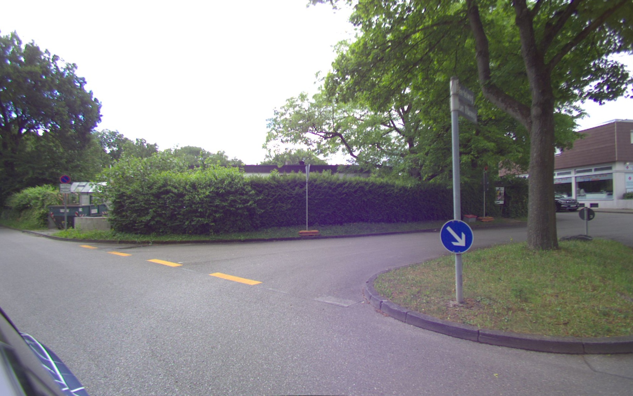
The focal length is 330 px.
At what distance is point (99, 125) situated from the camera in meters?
41.3

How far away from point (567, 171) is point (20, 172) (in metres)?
56.8

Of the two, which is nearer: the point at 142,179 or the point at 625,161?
the point at 142,179

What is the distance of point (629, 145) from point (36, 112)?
54.0 meters

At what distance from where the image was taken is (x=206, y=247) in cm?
1155

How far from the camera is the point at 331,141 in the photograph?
2753 cm

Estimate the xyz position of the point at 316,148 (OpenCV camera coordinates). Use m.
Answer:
(0.43, -3.68, 26.11)

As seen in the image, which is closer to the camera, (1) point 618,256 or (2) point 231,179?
(1) point 618,256

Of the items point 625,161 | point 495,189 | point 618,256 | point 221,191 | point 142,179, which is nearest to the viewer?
point 618,256

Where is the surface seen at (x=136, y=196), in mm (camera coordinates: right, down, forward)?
(-7491, -15, 14047)

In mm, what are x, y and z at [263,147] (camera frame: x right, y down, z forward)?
(-3347, -3343, 22989)

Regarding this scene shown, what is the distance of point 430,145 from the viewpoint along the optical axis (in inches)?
678

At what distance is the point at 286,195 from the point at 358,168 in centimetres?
828

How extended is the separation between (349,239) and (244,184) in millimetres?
5006

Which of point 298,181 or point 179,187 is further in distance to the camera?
point 298,181

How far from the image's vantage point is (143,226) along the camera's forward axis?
45.6ft

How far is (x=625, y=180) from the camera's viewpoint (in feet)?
88.0

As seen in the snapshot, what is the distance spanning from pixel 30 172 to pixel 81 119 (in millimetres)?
9981

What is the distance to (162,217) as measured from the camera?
13.8 meters

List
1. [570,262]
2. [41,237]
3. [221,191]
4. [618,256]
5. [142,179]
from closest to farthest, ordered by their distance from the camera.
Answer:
[570,262] → [618,256] → [221,191] → [142,179] → [41,237]

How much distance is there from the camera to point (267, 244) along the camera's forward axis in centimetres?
1221

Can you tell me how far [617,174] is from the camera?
2685 cm

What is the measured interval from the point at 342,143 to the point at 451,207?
9.63m
